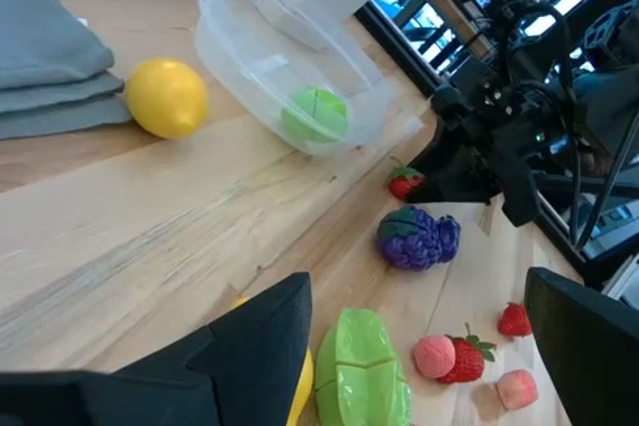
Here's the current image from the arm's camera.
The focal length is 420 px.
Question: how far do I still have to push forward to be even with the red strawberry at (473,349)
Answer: The red strawberry at (473,349) is 16.3 cm ahead.

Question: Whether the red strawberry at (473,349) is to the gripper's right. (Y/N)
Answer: Y

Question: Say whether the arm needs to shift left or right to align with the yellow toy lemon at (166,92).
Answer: Left!

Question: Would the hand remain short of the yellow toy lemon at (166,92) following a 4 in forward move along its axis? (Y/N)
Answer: Y

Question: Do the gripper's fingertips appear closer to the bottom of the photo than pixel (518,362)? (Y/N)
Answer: N.

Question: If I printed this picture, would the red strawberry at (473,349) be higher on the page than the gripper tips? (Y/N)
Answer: N.

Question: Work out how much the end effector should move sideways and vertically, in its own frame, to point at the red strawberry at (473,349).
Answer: It's 6.0 cm to the right and 14.4 cm down in the gripper's frame.

